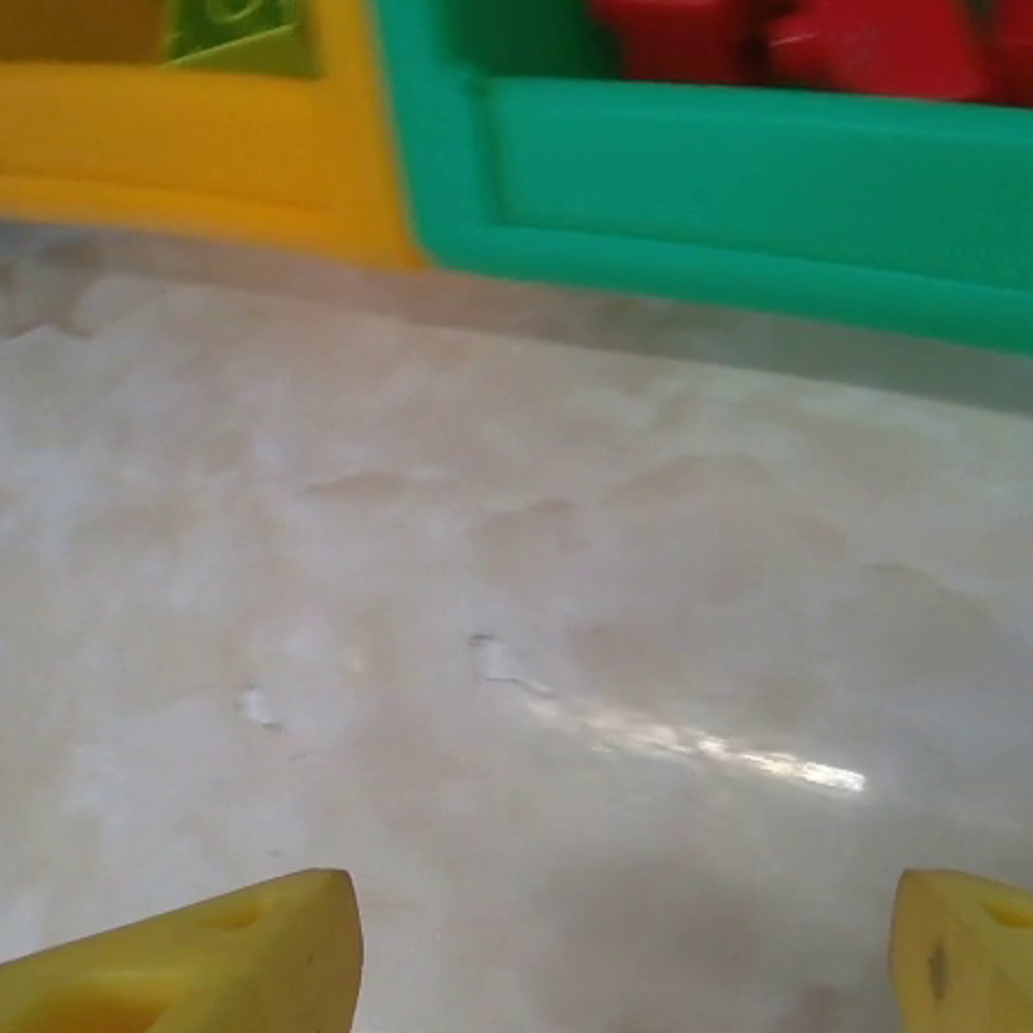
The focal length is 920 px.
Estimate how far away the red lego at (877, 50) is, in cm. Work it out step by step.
Actual size ≈ 3.1 cm
Edges: (770, 50), (982, 50)
Size in the image = 982 - 770 = 212 px
Distance from the camera = focal length * actual size / size in the image = 920 * 3.1 / 212 = 13.5 cm
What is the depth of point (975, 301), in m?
0.116
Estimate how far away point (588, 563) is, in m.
0.160
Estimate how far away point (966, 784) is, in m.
0.133
